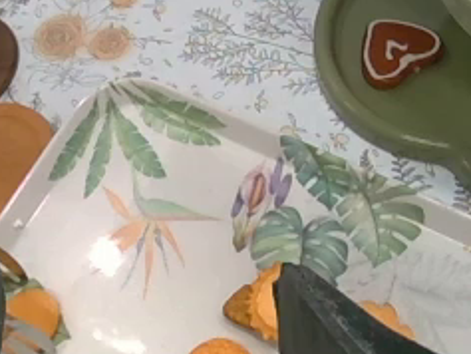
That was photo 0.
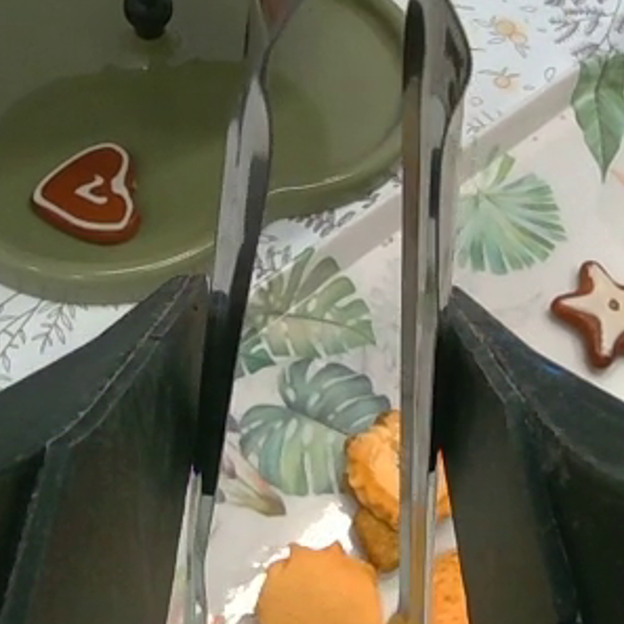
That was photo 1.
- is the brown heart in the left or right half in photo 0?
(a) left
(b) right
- (b) right
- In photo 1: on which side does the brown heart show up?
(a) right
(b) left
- (b) left
